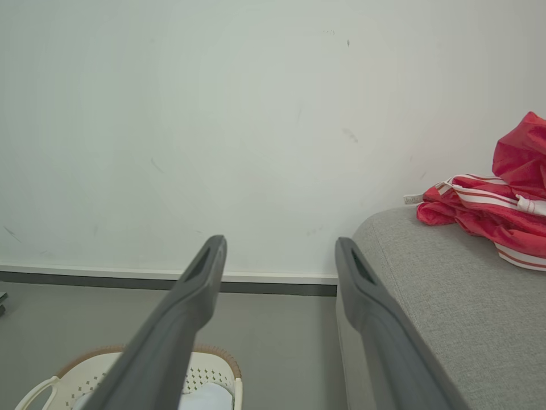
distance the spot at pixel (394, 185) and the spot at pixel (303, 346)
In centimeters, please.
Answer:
Around 42.0 cm.
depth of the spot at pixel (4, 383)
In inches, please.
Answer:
Around 21.5 in.
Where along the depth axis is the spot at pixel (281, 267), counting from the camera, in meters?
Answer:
Around 0.732 m.
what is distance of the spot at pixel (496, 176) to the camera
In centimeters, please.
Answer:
Around 34.7 cm.
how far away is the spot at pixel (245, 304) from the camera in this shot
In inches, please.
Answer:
Around 29.0 in.
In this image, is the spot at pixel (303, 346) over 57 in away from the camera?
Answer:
No.
